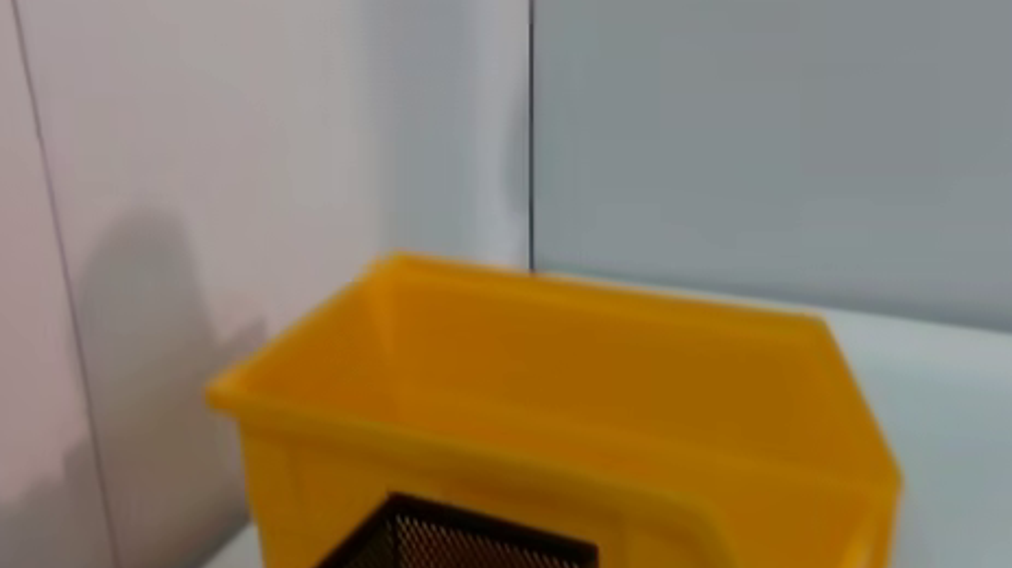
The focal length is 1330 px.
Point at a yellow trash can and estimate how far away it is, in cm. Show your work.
Position in the image: (693, 438)
Endpoints: (245, 469), (885, 564)
Size in the image = √((885 − 245)² + (564 − 469)²) = 647 px
Actual size ≈ 23.9 cm
Distance = focal length × actual size / size in the image = 1330 × 23.9 / 647 = 49.1 cm
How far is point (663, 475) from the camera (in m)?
0.535
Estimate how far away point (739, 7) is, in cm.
73.5
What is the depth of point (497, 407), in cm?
56.0
